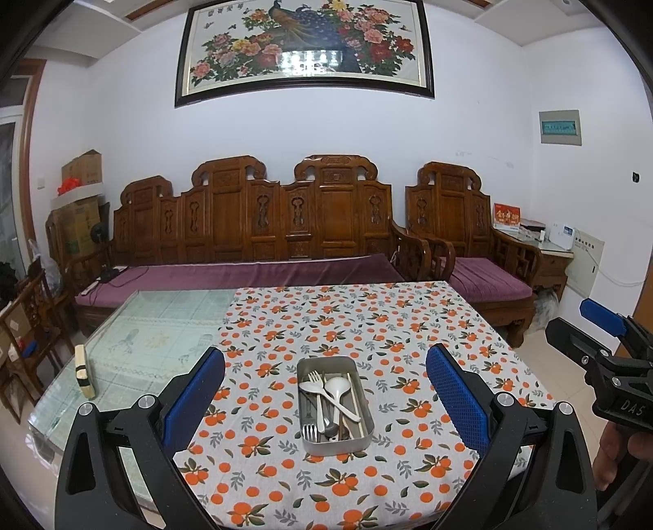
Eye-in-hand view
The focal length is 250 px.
**closer to camera: the spot at pixel 133,318 or the spot at pixel 412,149? Use a full sentence.**
Between the spot at pixel 133,318 and the spot at pixel 412,149, the one that comes first in depth is the spot at pixel 133,318.

**how far between the spot at pixel 412,149 and the spot at pixel 133,318
A rough figure will do. Use a full sentence.**
The direct distance between the spot at pixel 412,149 and the spot at pixel 133,318 works out to 6 ft.

**Give me the depth of the spot at pixel 477,354. A rough figure will do. Use a full sentence.**
The distance between the lens and the spot at pixel 477,354 is 2 ft.

**What's the camera depth reading for the spot at pixel 417,124? A rough figure will do. Use a full sentence.**
The distance from the camera to the spot at pixel 417,124 is 5 ft.

**What's the length of the vector from the spot at pixel 477,354 to the spot at pixel 464,103? A rough figure will do. Use a full sentence.**
The Euclidean distance from the spot at pixel 477,354 to the spot at pixel 464,103 measures 6 ft.

